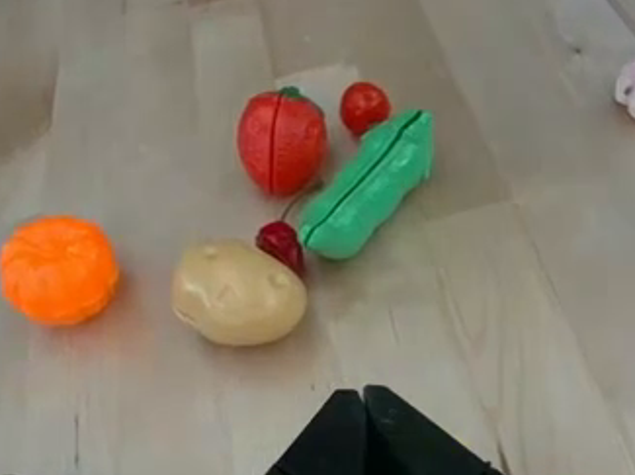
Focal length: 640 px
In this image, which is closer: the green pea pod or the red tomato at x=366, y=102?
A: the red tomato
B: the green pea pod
B: the green pea pod

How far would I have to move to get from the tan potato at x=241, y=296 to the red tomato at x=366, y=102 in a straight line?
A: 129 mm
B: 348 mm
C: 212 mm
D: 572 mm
A: 129 mm

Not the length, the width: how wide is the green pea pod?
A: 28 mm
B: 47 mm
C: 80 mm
A: 28 mm

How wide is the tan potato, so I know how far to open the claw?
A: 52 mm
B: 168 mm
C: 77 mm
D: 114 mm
A: 52 mm

